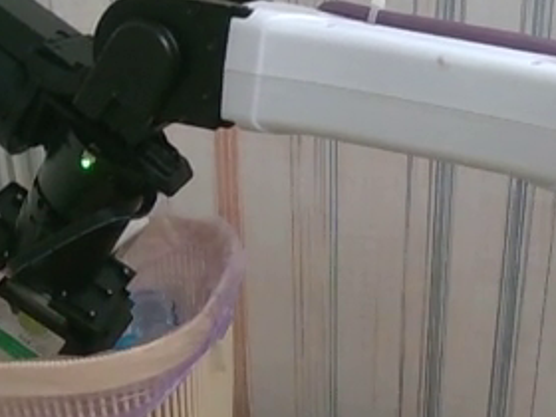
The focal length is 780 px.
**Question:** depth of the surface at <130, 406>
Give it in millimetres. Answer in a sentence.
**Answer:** The surface at <130, 406> sits 411mm from the camera.

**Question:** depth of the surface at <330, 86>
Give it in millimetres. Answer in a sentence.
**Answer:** The surface at <330, 86> sits 358mm from the camera.

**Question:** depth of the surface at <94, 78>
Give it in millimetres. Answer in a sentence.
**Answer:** The surface at <94, 78> sits 373mm from the camera.

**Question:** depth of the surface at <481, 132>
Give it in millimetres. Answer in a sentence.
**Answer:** The surface at <481, 132> sits 347mm from the camera.

